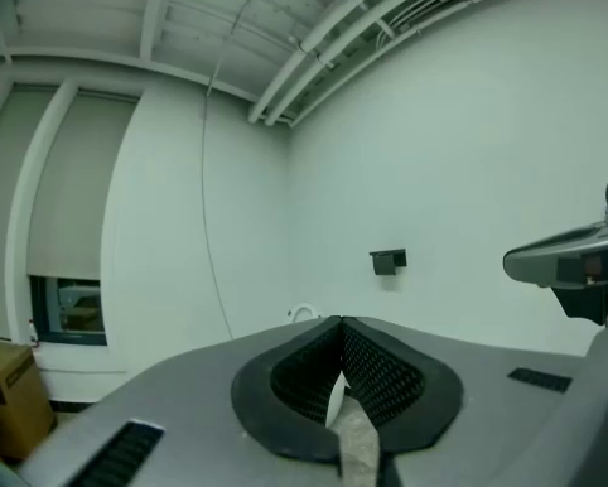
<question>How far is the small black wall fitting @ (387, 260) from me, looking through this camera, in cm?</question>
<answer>95.3 cm</answer>
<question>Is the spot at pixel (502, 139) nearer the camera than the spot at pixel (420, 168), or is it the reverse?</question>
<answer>The spot at pixel (502, 139)</answer>
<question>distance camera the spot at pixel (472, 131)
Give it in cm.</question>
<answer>60.4 cm</answer>
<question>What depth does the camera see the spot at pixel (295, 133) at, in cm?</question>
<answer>194.7 cm</answer>
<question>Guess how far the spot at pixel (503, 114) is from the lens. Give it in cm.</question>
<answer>45.6 cm</answer>
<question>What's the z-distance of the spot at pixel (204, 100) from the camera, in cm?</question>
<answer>156.8 cm</answer>
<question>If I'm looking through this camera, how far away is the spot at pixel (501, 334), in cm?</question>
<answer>53.4 cm</answer>
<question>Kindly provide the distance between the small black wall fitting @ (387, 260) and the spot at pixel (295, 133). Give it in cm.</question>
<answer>175.9 cm</answer>
